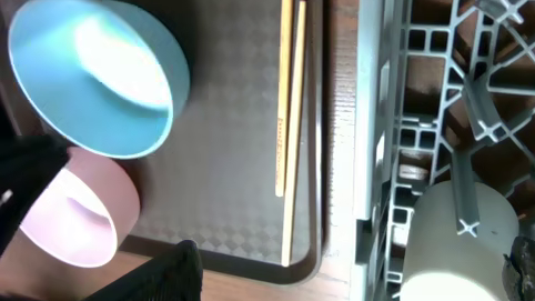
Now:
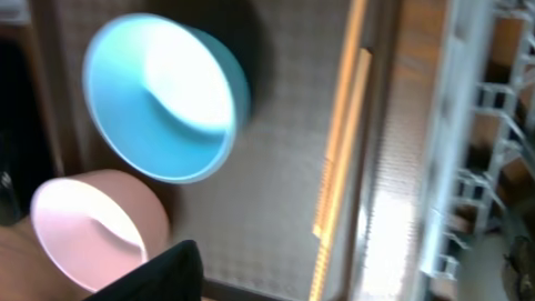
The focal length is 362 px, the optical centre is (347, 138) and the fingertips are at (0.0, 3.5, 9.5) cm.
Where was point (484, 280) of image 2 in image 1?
[432, 226]
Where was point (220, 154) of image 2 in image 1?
[168, 128]
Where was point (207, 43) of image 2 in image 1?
[125, 17]
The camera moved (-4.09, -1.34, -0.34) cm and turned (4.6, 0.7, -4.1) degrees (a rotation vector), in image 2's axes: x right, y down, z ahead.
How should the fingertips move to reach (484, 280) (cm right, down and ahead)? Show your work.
Match in image 1: (432, 226)
Lens distortion: small
Without the rotation = (432, 226) rotated by (-4.6, -0.7, 4.1) degrees = (422, 263)
Shift in x = 422 - 484 = -62 px
Pixels from centre = 422 - 347 = 75 px
Depth = (focal length · move right - pixels from centre · move ahead) / shift = (362 · (-4.09) - 75 · (-0.34)) / (-62) = (-1480.58 - (-25.5)) / (-62) = -1455.08 / (-62) = 23.5 cm
Right of the camera = (x - centre x) · depth / focal length = (484 - 347) · 23.5 / 362 = 8.9 cm
Down from the camera = (y - centre y) · depth / focal length = (280 - 138) · 23.5 / 362 = 9.2 cm
Offset = (right, down, depth) - fingertips = (8.9, 9.2, 23.5) - (0.0, 3.5, 9.5) = (8.9, 5.7, 14.0) cm
Between the fingers? no
